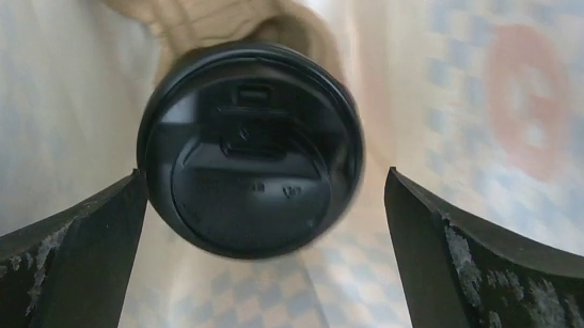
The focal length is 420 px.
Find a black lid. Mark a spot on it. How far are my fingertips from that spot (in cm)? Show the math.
Where the fingertips would meet: pixel (264, 183), depth: about 14.9 cm
Black lid: pixel (251, 147), depth: about 15.3 cm
Ahead = object depth - fingertip depth = 15.3 - 14.9 = 0.4 cm
Right of the fingertips: about -0.5 cm
Down from the fingertips: about -1.2 cm
Total distance = sqrt(ahead^2 + right^2 + down^2) = sqrt(0.4^2 + (-0.5)^2 + (-1.2)^2) = 1.4 cm
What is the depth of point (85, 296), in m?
0.103
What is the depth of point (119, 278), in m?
0.123
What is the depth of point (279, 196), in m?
0.159
